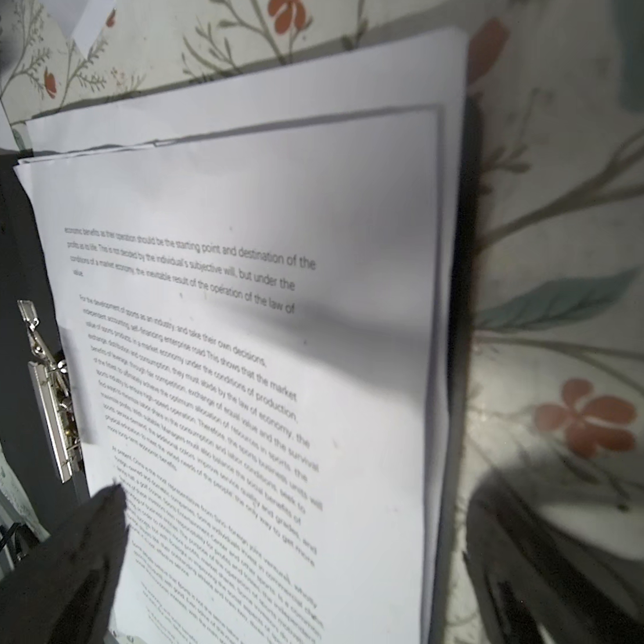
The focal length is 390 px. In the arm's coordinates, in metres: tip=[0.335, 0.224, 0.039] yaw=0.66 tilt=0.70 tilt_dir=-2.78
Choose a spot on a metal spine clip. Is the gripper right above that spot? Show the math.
Metal spine clip: pixel (47, 369)
Spot straight below the gripper: (344, 456)
Offset right in the image: about -0.184 m
Offset up in the image: about -0.027 m (as if seen from straight overhead; perspective puts the point's pixel above the landing spot)
Image right, in the arm's axes = (cos(yaw), sin(yaw)) = (cos(0.66), sin(0.66)) = (0.790, 0.613)
Image up, in the arm's axes = (-sin(yaw), cos(yaw)) = (-0.613, 0.790)
Move = offset right * image right + offset up * image up = -0.184 * (0.790, 0.613) + (-0.027) * (-0.613, 0.790) = (-0.129, -0.134) m
Target = tip + move = (0.335, 0.224) + (-0.129, -0.134) = (0.206, 0.090) m
Distance to move = sqrt((-0.129)^2 + (-0.134)^2) = 0.186 m
Lined up (within 0.02 m)? 0.186 >= 0.02, so no
